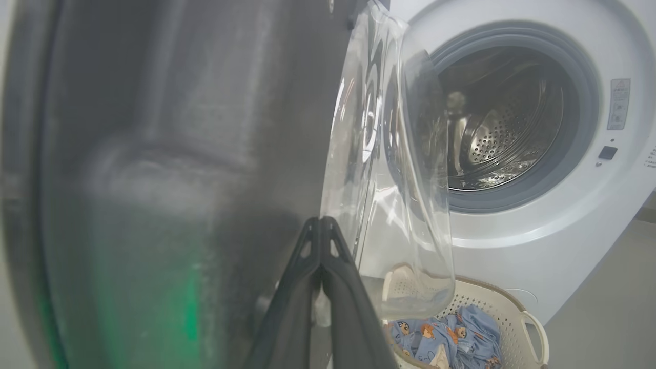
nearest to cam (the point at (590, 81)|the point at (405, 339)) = The point at (590, 81).
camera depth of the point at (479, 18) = 14in.
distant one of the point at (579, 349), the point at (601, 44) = The point at (579, 349).
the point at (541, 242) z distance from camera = 19in.
